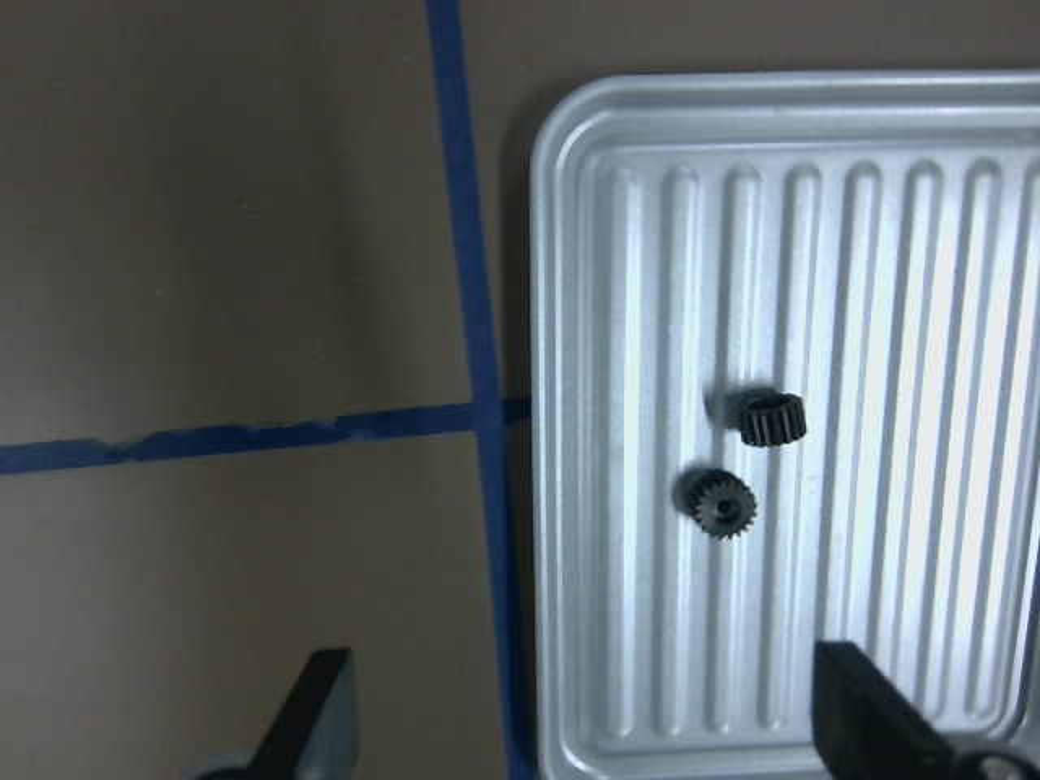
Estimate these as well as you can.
Q: Distance from the black gear seen at (720, 502) to the metal tray seen at (821, 236)? Round it.
A: 10 centimeters
Q: If I'm looking through this camera, how far away is the black gear seen at (720, 502)? Round it.
A: 27 centimeters
